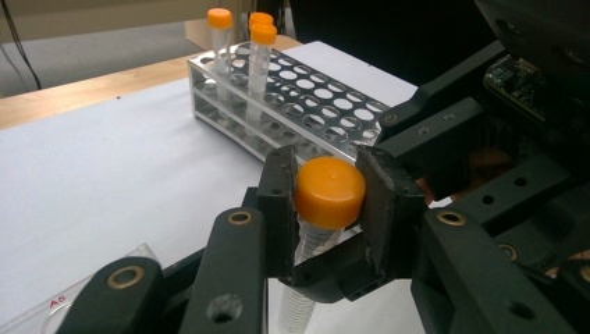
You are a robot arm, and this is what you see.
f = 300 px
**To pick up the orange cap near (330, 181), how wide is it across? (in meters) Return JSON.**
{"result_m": 0.020}

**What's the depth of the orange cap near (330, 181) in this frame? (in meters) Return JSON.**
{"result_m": 0.095}

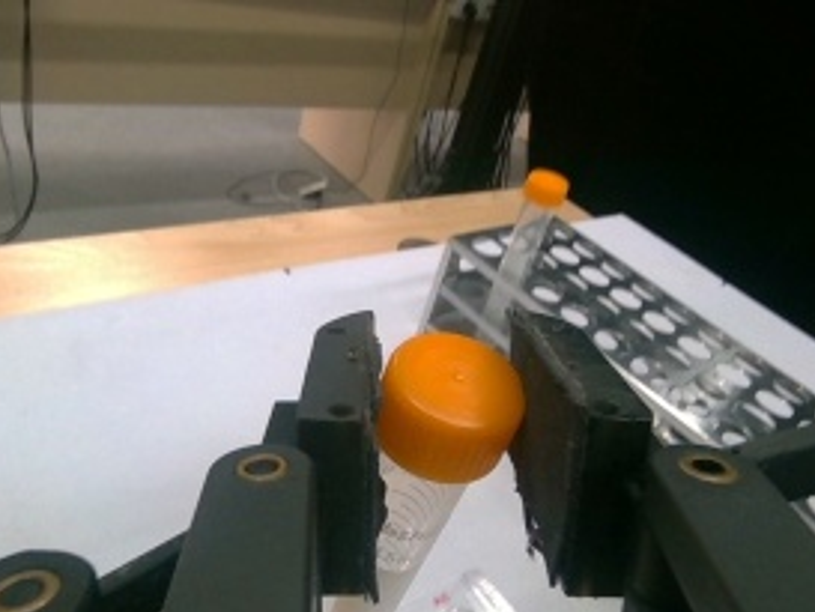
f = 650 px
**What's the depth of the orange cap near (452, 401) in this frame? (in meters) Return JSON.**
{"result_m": 0.098}

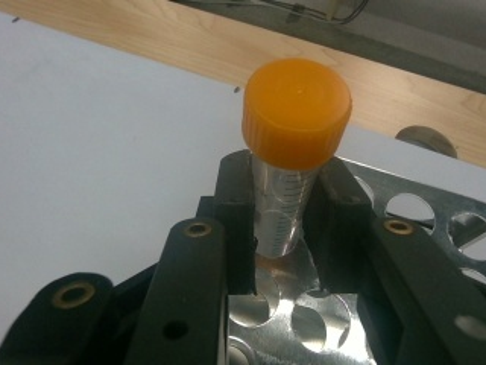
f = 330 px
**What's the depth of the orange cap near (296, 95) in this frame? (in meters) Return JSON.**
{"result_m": 0.056}

